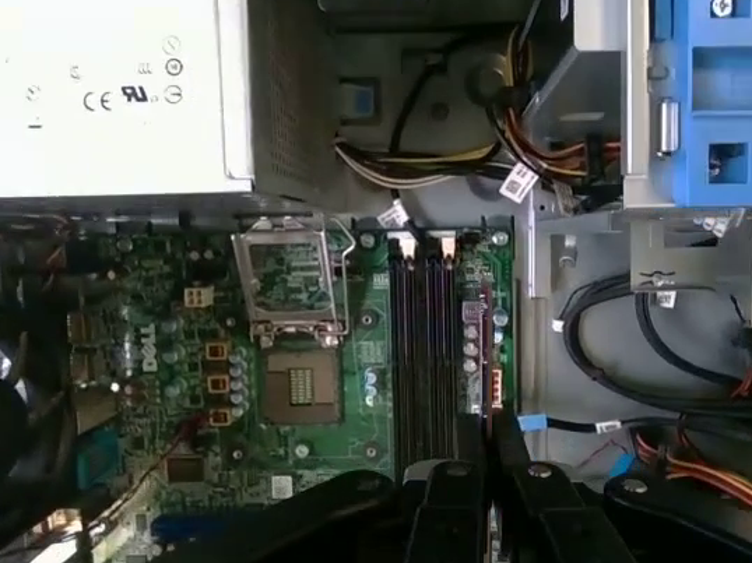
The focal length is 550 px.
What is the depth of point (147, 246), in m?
0.30
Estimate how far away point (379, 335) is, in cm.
30.3
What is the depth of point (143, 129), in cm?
15.5
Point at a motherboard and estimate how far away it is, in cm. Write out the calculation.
Location: (238, 415)
Opposite edges: (116, 406), (515, 384)
Size in the image = √((515 − 116)² + (406 − 384)²) = 400 px
Actual size ≈ 22.2 cm
Distance from the camera = focal length × actual size ÷ size in the image = 550 × 22.2 ÷ 400 = 30.5 cm
